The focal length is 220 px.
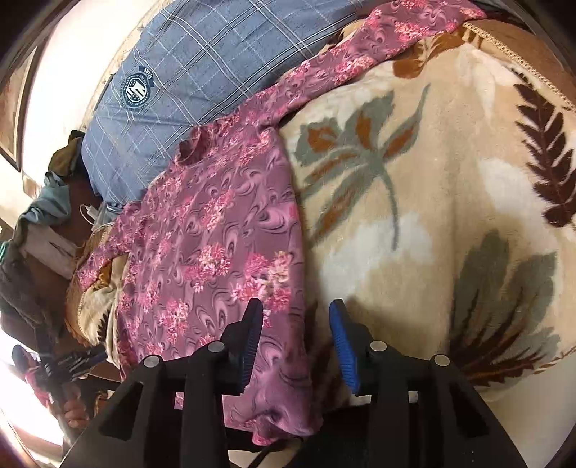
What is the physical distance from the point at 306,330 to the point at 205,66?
1.656ft

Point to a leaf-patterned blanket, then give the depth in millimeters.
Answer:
(450,202), 97 millimeters

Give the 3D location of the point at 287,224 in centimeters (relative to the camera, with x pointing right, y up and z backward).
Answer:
(-0.1, 1.4, -15.9)

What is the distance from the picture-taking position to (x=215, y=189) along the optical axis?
0.263 meters

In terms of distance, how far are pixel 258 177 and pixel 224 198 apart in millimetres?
53

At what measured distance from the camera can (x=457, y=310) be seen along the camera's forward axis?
84mm

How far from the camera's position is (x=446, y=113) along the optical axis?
10.6cm

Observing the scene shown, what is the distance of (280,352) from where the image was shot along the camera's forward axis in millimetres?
120

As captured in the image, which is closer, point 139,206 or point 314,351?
point 314,351

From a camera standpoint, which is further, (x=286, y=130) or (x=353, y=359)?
(x=286, y=130)

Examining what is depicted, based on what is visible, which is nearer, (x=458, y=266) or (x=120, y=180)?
(x=458, y=266)

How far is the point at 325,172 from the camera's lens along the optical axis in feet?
0.544

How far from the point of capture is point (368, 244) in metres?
0.125

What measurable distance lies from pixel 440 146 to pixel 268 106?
0.947 ft

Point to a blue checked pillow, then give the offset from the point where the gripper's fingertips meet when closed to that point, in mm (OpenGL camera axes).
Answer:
(201, 65), offset (-188, 415, -194)

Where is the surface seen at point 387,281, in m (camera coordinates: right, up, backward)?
(0.053, -0.020, -0.111)

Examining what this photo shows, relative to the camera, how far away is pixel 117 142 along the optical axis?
0.451m

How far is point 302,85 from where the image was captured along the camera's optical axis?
26.9 cm

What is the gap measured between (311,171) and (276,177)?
3.2 centimetres

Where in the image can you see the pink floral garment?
(215,234)
